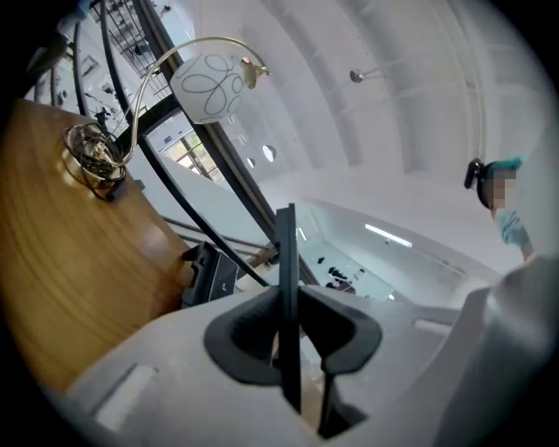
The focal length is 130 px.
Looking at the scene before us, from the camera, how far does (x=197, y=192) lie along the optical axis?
1.617 m

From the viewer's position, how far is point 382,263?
2.951m

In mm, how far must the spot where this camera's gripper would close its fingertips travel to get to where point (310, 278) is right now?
752

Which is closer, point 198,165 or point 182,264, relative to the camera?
point 182,264

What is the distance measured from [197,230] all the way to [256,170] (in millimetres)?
5956

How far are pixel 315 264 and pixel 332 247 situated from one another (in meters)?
0.822

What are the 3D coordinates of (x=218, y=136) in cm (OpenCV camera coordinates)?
(-21.2, -27.7, 35.6)

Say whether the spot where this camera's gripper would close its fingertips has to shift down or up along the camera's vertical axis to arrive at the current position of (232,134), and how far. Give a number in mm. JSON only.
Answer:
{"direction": "up", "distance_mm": 4500}

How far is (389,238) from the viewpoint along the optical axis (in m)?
3.014

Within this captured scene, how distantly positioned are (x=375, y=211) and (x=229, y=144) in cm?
219.1

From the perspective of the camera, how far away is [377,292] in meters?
2.541

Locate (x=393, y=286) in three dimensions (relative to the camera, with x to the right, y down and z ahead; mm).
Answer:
(2600, 1544, 2446)

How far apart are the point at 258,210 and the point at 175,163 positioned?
1.690m

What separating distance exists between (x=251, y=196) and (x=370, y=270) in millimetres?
3799

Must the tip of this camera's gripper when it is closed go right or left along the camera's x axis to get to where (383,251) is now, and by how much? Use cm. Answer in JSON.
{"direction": "right", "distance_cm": 268.3}

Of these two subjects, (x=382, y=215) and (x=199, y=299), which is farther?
(x=382, y=215)

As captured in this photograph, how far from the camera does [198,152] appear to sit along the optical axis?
585.0 centimetres

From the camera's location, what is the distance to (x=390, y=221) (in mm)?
1570

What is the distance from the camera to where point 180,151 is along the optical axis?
527.2 cm

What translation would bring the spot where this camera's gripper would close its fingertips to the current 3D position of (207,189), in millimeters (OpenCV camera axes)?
(-1102, -528, 1576)

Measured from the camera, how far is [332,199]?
2.704 meters

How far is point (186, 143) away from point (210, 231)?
8010 mm

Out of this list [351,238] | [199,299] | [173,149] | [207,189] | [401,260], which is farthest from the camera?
[173,149]

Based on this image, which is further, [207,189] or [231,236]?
[231,236]

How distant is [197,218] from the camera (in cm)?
42.7

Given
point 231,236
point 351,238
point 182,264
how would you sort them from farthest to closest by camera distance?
point 351,238, point 231,236, point 182,264

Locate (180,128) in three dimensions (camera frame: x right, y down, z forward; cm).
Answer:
(-519.9, -468.4, 473.0)
